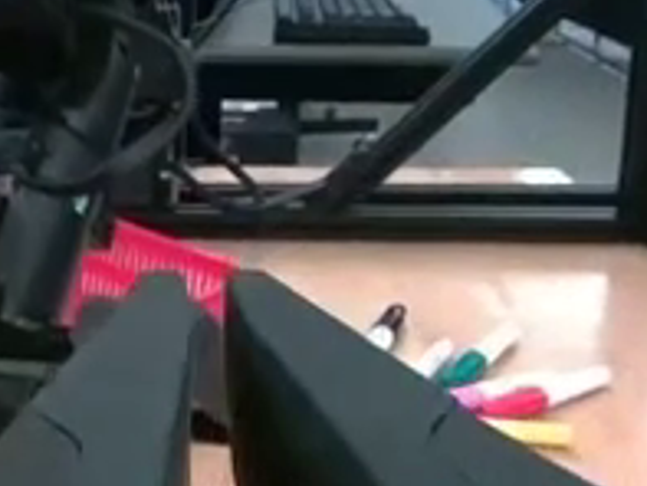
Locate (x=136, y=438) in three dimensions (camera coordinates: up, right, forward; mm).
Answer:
(-13, -12, 71)

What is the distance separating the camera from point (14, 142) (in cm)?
27.6

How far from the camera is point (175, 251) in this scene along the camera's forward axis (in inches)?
23.86

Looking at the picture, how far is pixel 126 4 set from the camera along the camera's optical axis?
284 millimetres

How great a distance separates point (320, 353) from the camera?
0.087m

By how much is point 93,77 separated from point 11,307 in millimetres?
68

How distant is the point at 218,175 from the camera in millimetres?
880

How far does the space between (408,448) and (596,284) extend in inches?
27.51

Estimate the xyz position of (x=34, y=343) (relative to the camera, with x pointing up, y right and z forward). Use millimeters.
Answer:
(-27, -78, 282)

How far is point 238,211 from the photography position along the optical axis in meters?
0.789

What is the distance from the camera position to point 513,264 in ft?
2.538

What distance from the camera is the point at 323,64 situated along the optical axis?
1127 mm

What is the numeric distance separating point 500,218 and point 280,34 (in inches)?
17.34

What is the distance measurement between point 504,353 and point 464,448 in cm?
57.8

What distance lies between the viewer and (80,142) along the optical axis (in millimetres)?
286

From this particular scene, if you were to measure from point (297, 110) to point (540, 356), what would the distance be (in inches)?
23.65

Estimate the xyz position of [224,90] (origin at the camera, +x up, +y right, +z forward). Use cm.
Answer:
(16.4, -10.7, 114.2)
